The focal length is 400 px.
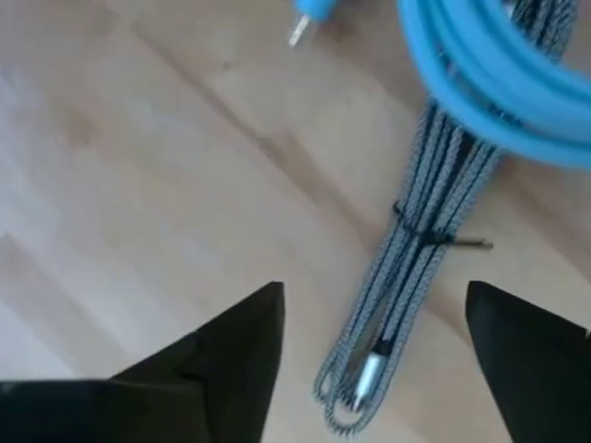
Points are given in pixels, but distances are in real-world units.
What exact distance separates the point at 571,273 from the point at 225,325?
112 millimetres

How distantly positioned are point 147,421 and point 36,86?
19.4cm

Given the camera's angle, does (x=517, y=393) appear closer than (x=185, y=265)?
Yes

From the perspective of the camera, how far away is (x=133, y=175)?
184 mm

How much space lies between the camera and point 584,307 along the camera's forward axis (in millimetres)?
123

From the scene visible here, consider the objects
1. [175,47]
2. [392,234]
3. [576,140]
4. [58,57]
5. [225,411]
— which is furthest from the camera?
[58,57]

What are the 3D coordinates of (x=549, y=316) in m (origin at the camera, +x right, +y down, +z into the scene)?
(0.052, 0.020, 0.076)

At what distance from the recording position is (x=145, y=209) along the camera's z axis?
18.7 centimetres

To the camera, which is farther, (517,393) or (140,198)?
(140,198)

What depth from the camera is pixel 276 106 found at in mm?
147

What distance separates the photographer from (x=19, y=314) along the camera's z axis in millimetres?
252

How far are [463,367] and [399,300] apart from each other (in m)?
0.043

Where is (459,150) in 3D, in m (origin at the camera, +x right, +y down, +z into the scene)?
(0.050, -0.022, 0.117)

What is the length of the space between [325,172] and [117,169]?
3.89 inches

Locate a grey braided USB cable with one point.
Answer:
(414, 266)

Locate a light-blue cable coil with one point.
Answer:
(530, 100)

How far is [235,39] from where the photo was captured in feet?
0.477

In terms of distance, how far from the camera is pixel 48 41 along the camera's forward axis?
0.180 meters

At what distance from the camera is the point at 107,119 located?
0.591ft
